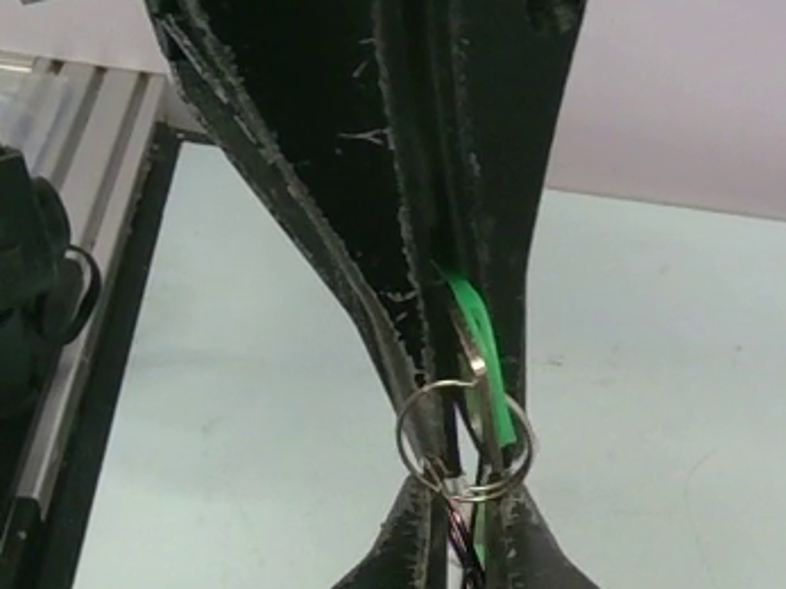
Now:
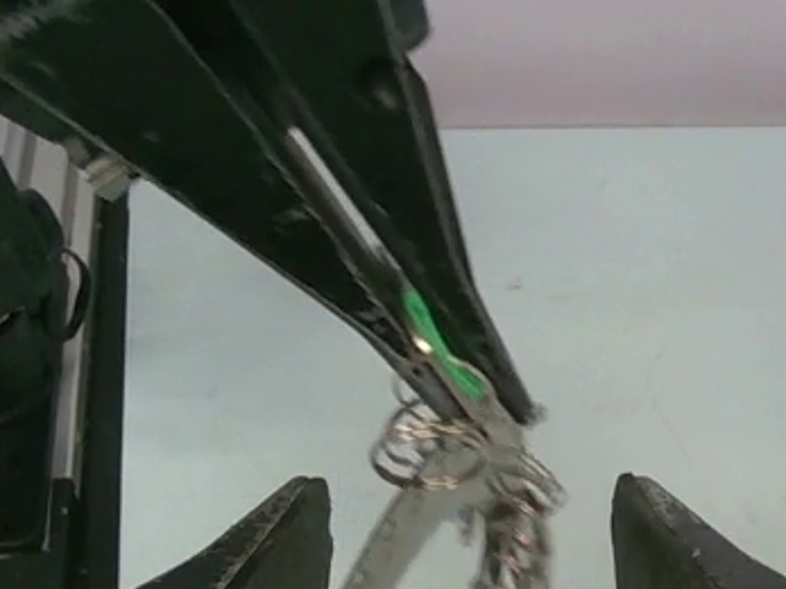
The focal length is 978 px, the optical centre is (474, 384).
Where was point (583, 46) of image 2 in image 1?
[668, 118]
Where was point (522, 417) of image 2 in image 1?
moved
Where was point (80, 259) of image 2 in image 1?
[95, 262]
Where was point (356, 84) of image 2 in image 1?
moved
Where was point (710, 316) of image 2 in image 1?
[763, 426]
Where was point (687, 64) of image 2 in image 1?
[776, 152]
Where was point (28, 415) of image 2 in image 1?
[5, 424]
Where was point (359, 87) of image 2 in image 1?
moved
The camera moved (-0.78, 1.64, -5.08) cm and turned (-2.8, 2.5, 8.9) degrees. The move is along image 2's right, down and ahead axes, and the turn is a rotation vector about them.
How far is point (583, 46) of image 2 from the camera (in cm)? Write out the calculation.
In image 1: (668, 118)
Lens distortion: small
Without the rotation = (668, 118) rotated by (2.8, -2.5, -8.9) degrees = (579, 44)
Shift in x = 579 − 583 = -4 px, too small to triangulate
Estimated depth ≈ 78.4 cm
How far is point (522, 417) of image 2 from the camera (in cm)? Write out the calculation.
In image 1: it moved, so can't triangulate
Estimated depth ≈ 19.4 cm
